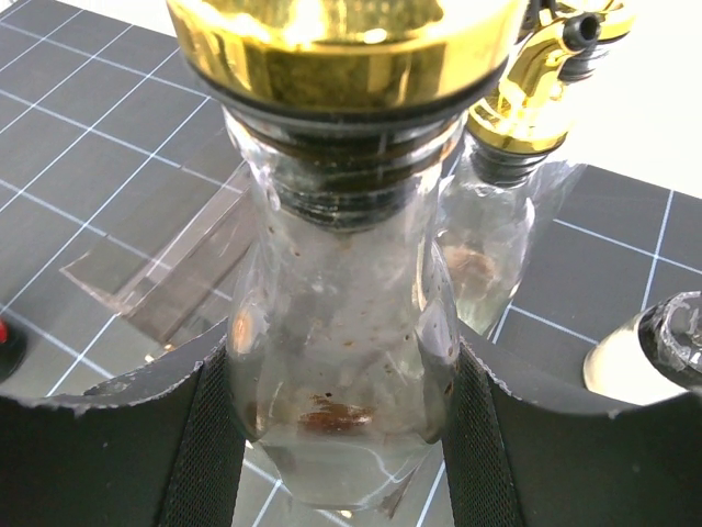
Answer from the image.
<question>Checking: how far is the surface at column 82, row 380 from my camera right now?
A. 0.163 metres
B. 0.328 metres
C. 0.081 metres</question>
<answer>C</answer>
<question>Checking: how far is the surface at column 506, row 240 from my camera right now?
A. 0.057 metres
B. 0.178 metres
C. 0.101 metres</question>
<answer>B</answer>
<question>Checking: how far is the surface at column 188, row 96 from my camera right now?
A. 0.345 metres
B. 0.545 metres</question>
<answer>B</answer>
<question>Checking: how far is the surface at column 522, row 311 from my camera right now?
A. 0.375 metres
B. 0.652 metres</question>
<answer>A</answer>
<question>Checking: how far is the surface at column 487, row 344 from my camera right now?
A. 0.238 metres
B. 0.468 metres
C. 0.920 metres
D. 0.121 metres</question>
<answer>D</answer>
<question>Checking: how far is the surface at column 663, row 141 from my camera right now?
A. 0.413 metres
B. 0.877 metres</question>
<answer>A</answer>
